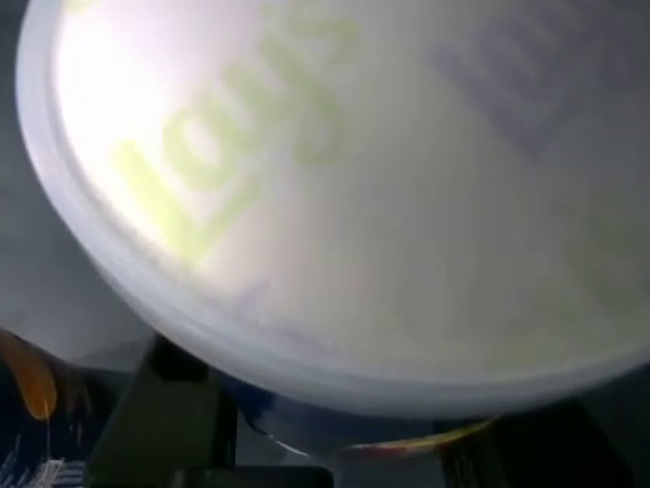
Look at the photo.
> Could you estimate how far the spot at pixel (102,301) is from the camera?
246 mm
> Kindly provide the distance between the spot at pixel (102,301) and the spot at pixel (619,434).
253 mm
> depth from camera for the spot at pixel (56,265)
251 mm
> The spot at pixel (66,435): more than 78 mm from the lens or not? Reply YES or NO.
YES
